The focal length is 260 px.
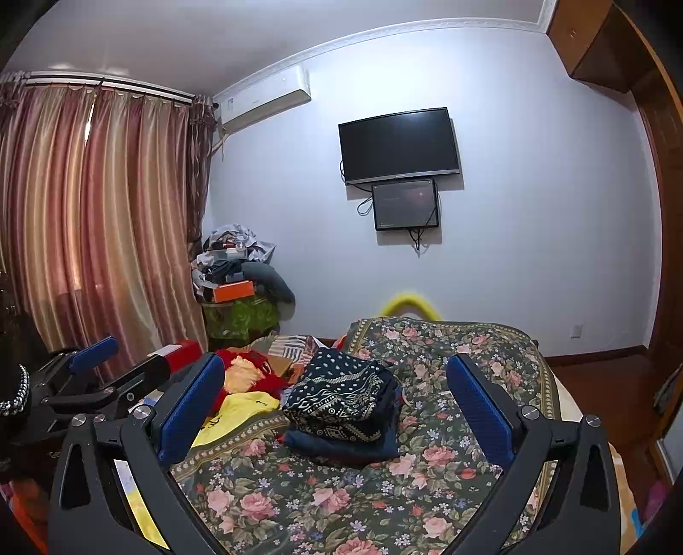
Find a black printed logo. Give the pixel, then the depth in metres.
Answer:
(213, 420), 0.583 metres

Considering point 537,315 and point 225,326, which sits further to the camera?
point 225,326

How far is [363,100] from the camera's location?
145.7 cm

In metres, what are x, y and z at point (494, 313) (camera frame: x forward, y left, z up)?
(1.427, -1.006, -0.193)

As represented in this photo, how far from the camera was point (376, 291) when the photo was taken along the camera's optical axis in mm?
1717

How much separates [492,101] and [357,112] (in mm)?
910

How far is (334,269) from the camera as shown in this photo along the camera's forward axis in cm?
180.7

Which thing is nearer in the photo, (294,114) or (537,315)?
(537,315)

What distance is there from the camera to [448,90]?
48.07 inches

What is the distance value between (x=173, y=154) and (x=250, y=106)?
2.439 feet

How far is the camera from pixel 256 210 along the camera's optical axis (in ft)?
6.470

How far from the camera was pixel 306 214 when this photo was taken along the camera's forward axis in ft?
5.940

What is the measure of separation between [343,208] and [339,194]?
9.4cm

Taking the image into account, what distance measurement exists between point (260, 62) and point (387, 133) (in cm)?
126.6

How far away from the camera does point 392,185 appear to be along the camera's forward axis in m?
1.457

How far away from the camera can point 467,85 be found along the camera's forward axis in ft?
3.805

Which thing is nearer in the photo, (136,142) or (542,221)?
(542,221)

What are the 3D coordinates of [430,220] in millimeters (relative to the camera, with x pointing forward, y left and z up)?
(1414, -555, 353)
